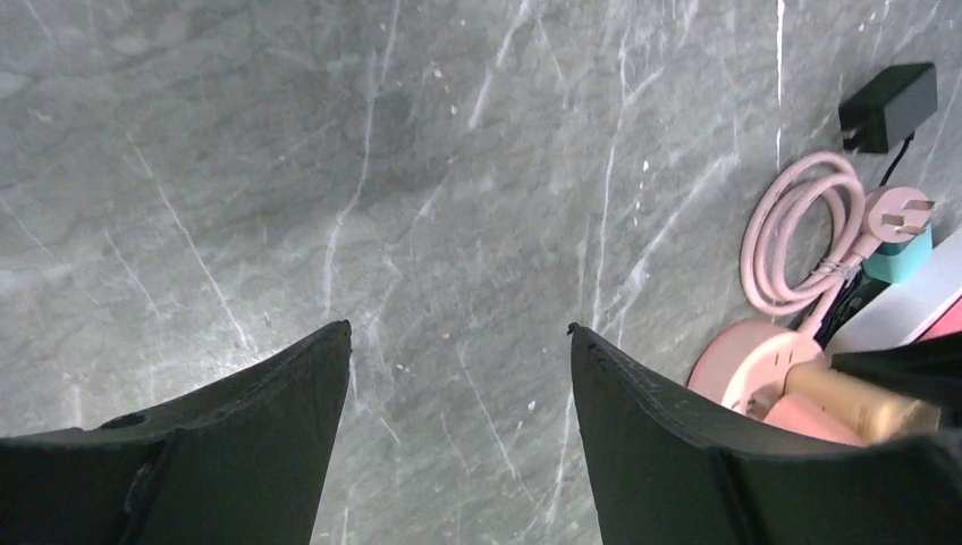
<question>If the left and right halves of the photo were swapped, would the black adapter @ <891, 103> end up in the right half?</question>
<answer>No</answer>
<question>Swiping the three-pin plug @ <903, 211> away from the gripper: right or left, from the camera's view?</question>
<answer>Right</answer>
